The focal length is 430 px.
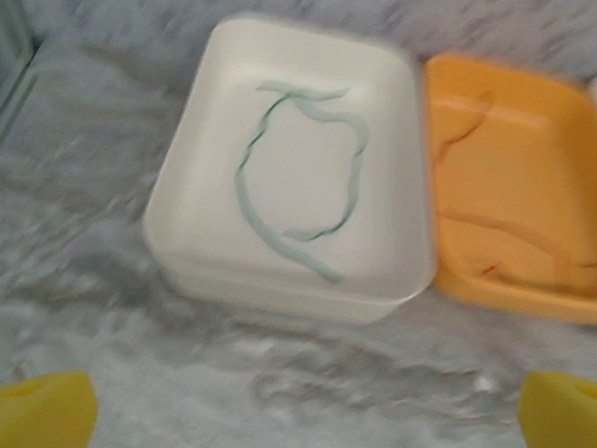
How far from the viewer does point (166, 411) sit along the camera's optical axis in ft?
1.145

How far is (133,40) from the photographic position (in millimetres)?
595

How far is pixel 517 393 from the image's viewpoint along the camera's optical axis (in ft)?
1.332

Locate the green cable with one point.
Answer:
[241, 197]

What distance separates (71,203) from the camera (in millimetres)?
440

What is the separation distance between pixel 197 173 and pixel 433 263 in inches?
10.55

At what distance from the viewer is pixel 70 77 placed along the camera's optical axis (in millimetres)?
536

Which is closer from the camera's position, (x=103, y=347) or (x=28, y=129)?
(x=103, y=347)

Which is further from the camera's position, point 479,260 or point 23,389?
point 479,260

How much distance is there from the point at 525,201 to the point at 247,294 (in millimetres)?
385

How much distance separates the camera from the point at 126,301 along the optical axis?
39.3 centimetres

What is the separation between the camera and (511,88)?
0.596 metres

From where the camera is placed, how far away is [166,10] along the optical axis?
55.8 centimetres

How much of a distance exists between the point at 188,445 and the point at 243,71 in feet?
1.465

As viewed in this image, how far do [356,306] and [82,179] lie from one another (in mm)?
319

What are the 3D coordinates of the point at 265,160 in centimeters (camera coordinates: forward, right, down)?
(50.6, -3.8, -7.5)

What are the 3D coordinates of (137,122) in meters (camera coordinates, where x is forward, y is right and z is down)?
(0.514, -0.193, -0.122)
